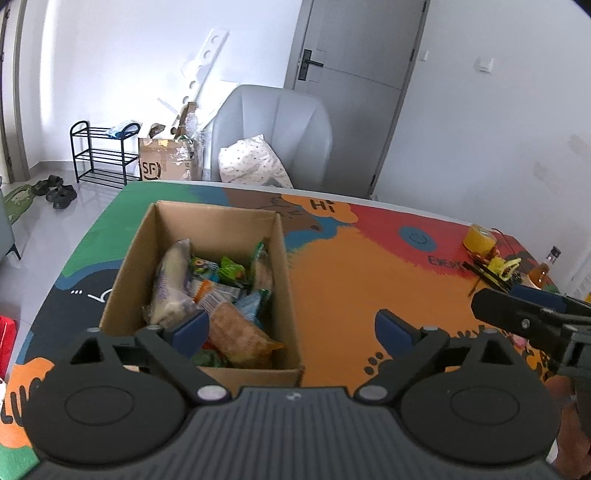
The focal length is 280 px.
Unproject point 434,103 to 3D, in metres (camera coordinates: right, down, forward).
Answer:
(0.874, -0.891, 1.361)

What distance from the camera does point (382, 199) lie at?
6.704ft

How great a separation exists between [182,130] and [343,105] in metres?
1.148

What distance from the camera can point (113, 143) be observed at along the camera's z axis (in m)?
1.774

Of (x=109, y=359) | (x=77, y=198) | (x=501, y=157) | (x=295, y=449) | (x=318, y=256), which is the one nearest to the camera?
(x=295, y=449)

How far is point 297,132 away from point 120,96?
1.598 metres

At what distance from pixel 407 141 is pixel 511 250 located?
1.294 meters

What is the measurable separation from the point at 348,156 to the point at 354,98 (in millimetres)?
466

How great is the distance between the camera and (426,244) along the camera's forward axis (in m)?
0.557

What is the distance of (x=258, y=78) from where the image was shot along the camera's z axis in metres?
1.642

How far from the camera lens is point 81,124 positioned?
1619mm

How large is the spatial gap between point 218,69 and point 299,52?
562 millimetres

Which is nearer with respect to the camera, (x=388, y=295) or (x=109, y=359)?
(x=109, y=359)

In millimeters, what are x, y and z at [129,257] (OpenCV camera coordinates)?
(-156, 9, 231)

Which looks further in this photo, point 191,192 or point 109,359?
point 191,192

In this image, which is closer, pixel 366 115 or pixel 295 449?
pixel 295 449

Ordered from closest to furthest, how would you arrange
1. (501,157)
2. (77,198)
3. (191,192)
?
(191,192)
(501,157)
(77,198)

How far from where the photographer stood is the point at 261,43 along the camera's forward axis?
1481mm

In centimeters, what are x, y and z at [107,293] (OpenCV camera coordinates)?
(-24.7, 6.0, 30.2)

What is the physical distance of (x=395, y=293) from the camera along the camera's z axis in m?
0.414

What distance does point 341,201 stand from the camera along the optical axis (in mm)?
627

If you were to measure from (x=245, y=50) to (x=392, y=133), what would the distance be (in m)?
1.245

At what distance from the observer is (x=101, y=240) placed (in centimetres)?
37.3
